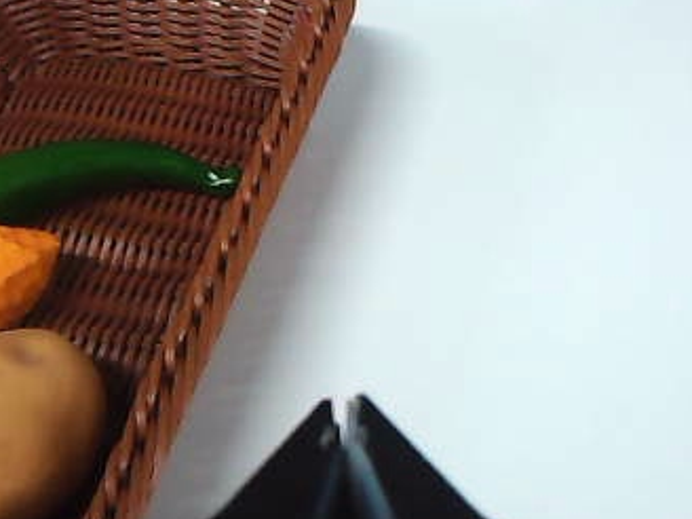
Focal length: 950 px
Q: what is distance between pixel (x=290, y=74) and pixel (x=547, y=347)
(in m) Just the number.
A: 0.136
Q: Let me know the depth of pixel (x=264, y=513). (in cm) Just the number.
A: 9.5
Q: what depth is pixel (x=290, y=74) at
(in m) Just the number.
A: 0.345
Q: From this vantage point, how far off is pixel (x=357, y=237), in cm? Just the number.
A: 37.9
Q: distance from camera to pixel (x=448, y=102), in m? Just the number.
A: 0.420
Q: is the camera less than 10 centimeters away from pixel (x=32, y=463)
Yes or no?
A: No
